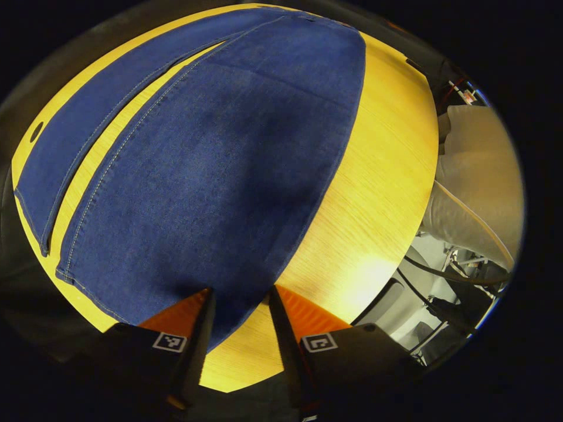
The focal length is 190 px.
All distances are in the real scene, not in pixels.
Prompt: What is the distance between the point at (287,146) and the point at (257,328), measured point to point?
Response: approximately 7.2 inches

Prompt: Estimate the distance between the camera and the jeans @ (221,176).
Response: approximately 5.3 inches

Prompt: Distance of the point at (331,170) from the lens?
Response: approximately 6.0 inches

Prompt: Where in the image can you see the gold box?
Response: I'd need a view that shows the gold box, and this one doesn't.

